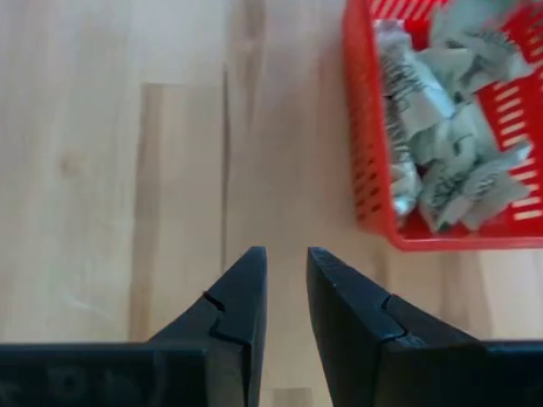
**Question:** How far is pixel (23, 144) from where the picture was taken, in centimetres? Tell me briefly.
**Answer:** 18.3 cm, roughly.

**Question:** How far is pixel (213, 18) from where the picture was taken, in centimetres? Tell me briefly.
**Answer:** 21.4 cm, roughly.

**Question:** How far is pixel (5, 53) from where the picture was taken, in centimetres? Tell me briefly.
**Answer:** 19.0 cm, roughly.

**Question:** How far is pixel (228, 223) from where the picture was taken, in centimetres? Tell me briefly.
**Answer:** 19.3 cm, roughly.

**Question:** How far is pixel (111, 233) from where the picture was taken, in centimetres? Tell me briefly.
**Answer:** 18.2 cm, roughly.

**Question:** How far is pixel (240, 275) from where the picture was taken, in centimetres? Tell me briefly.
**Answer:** 8.7 cm, roughly.

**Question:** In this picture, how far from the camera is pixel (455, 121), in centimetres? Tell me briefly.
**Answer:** About 18.6 cm.

